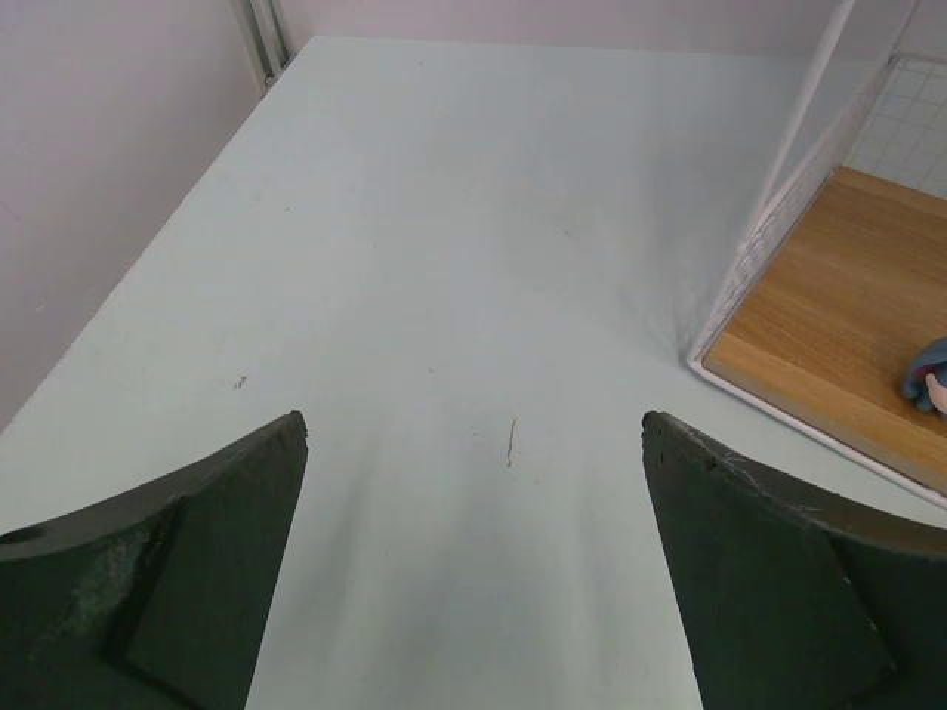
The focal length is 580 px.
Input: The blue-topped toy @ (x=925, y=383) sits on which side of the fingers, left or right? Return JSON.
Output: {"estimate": "right"}
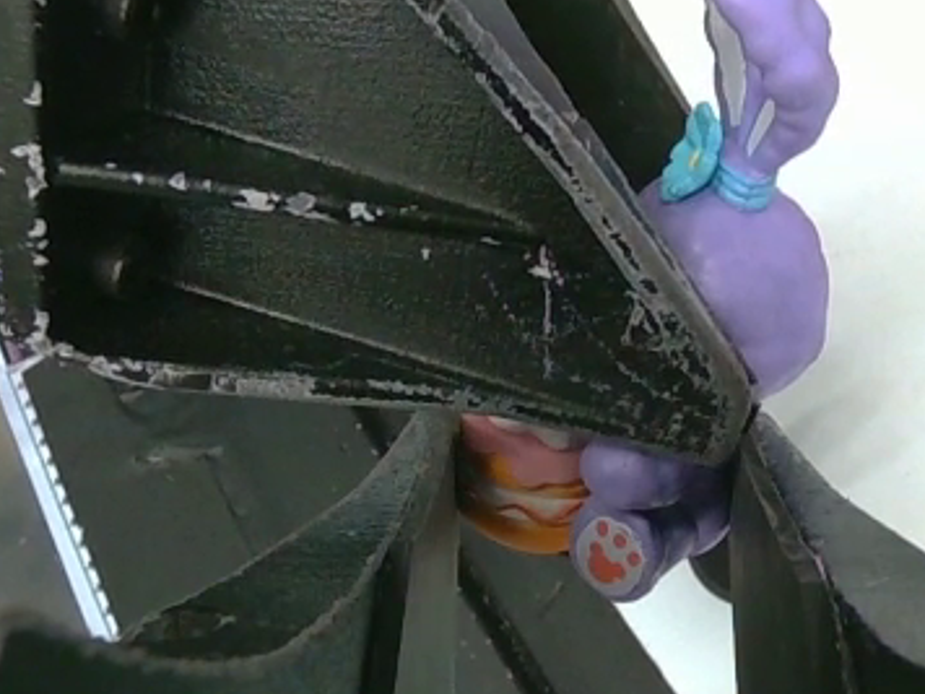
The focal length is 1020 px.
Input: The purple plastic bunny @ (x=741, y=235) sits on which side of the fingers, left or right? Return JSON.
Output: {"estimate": "right"}
